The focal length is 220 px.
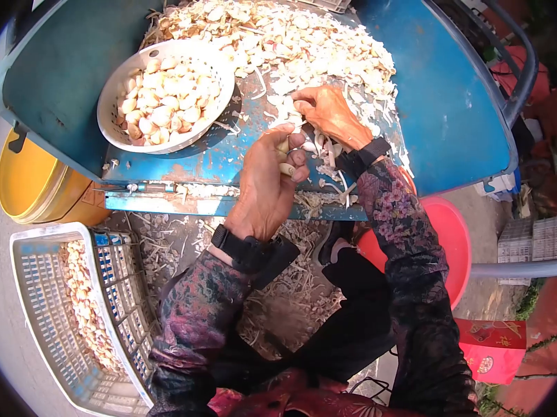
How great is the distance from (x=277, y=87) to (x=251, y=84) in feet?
0.161

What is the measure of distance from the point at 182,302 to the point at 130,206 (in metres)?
0.184

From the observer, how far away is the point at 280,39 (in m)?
0.316

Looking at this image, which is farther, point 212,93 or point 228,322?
point 212,93

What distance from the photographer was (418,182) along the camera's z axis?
15.56 inches

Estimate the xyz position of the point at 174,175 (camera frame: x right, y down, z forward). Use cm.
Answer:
(-15.4, -4.8, 29.0)

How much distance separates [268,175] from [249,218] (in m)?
0.045

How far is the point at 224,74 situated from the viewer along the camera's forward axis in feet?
0.951

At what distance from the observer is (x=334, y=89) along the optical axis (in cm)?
28.2

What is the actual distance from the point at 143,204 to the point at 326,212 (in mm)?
304

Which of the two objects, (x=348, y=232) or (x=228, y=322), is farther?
(x=348, y=232)

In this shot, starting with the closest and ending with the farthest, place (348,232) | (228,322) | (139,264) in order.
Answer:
(228,322) < (139,264) < (348,232)

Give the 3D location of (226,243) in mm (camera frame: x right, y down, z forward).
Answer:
(-49, 33, 199)

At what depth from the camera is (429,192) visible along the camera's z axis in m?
0.385

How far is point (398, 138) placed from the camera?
42.2 centimetres

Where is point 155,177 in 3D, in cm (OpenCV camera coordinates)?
(-18.7, -4.6, 28.4)

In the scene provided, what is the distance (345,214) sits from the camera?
37.5 centimetres

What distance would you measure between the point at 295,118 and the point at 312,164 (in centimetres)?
8.8

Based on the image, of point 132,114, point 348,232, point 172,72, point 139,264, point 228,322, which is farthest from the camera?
point 348,232

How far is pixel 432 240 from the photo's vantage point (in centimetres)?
22.6

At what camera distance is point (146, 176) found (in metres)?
0.279

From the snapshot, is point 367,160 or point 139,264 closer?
point 367,160

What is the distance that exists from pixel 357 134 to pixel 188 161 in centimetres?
24.5
